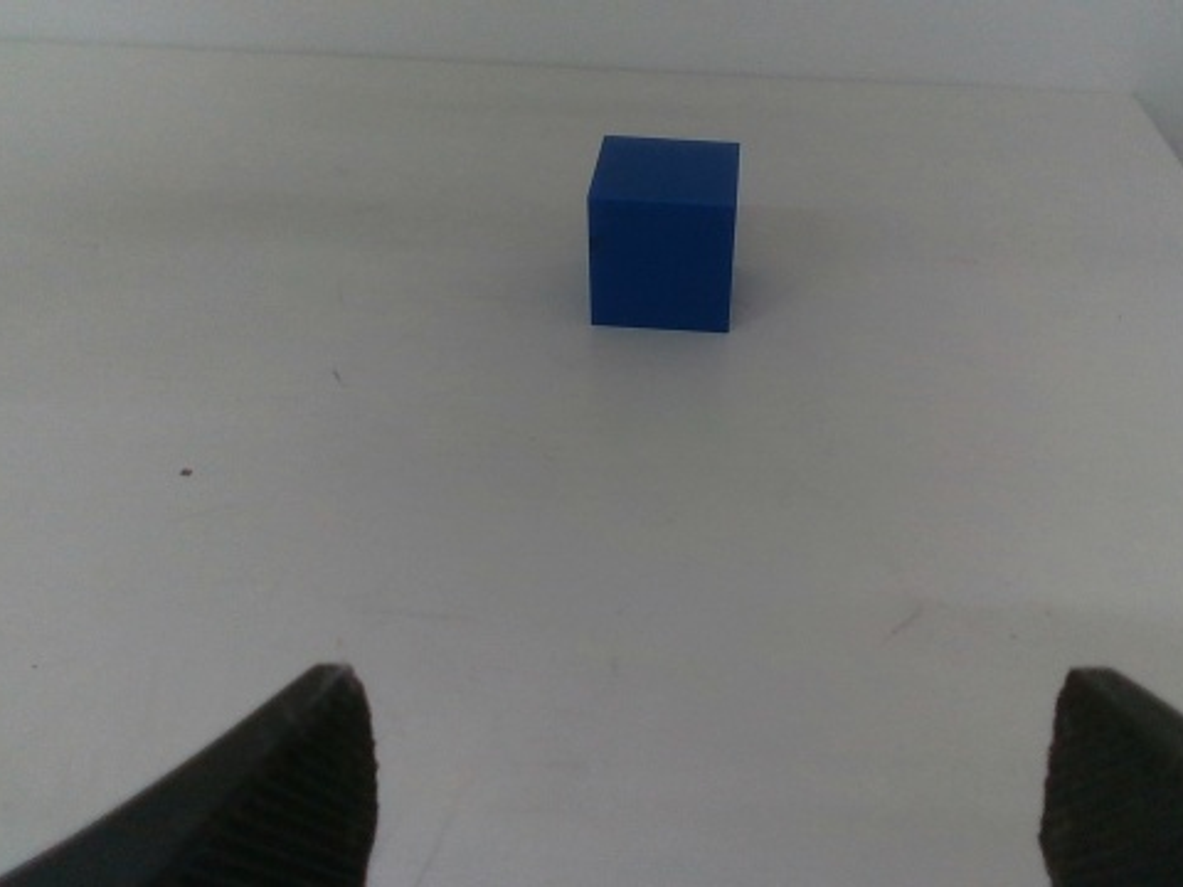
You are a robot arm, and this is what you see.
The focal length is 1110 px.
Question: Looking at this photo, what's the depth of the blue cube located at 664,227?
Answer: Roughly 38.4 cm from the viewpoint.

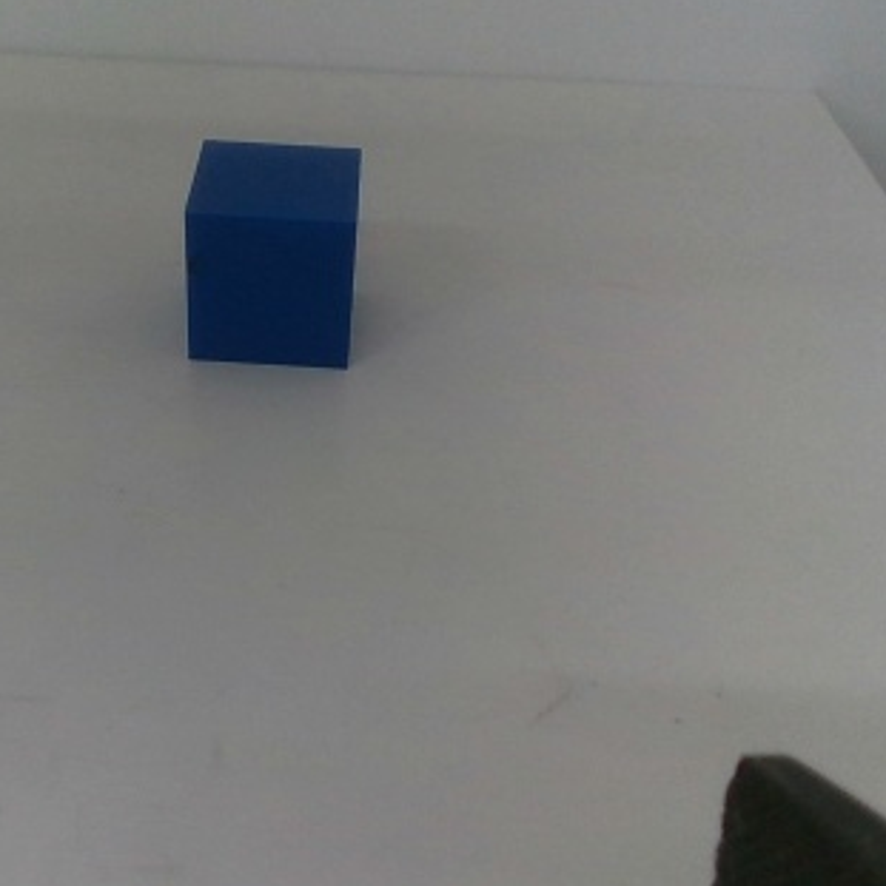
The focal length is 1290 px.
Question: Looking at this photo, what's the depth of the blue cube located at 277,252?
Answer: Roughly 38.4 cm from the viewpoint.

